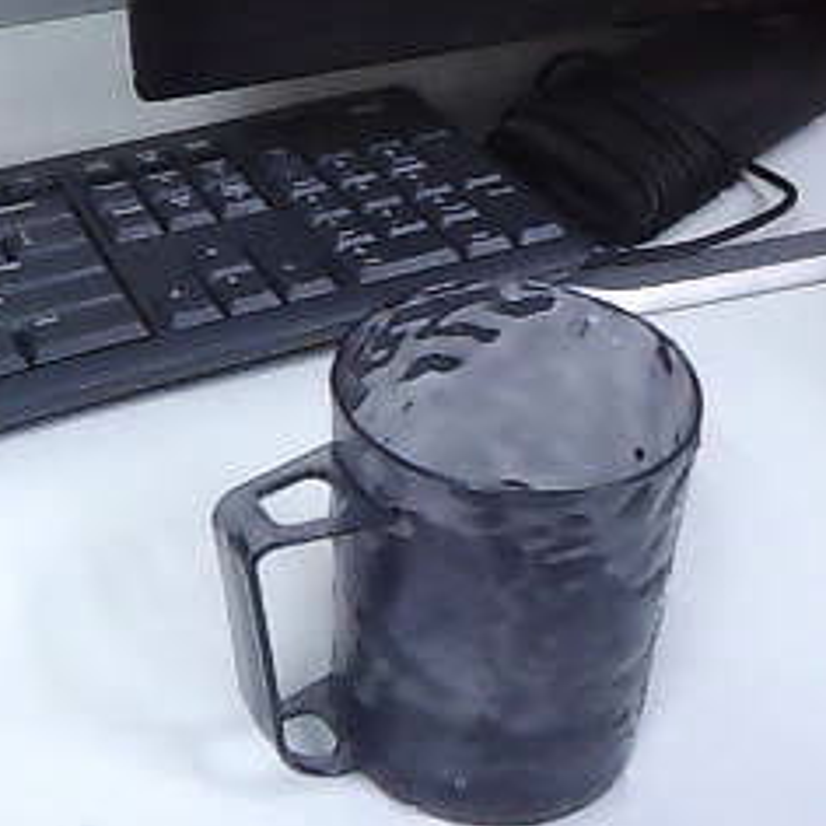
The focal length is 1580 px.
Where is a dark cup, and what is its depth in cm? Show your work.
Pixel: (516, 418)
Opposite edges: (391, 791), (495, 284)
Size in pixels = √((495 - 391)² + (791 - 284)²) = 518 px
Actual size ≈ 11.9 cm
Distance from the camera = focal length × actual size / size in pixels = 1580 × 11.9 / 518 = 36.3 cm
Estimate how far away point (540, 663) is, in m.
0.329
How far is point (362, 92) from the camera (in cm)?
61.1
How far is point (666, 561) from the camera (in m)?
0.333
